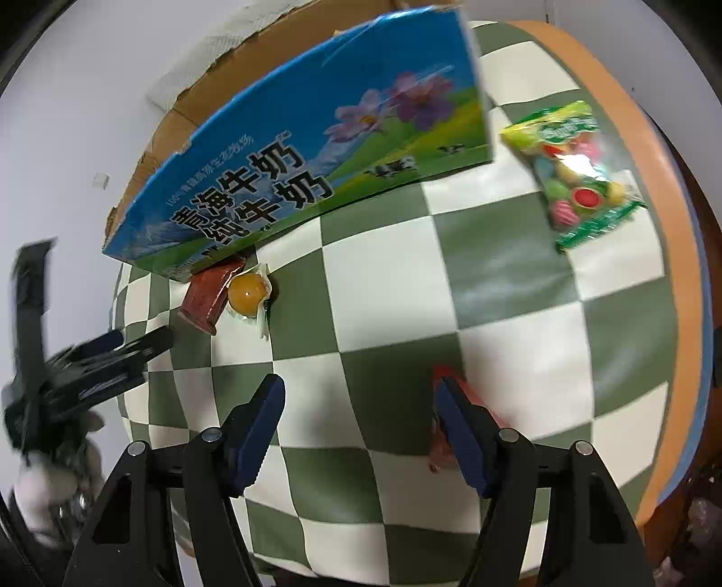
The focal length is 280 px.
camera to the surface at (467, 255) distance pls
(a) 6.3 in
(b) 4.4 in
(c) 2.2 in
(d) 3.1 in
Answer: (a) 6.3 in
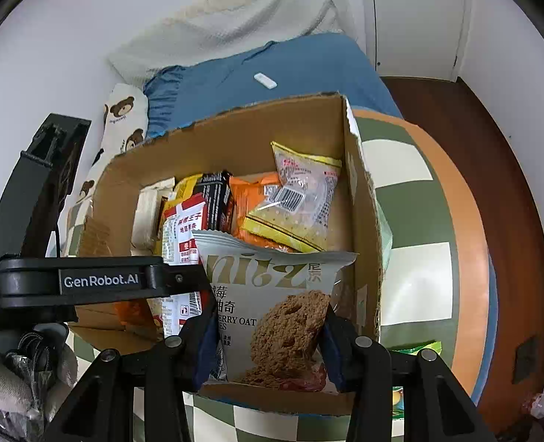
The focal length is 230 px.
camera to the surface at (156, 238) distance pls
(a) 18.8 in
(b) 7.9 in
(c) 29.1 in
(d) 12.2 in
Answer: (d) 12.2 in
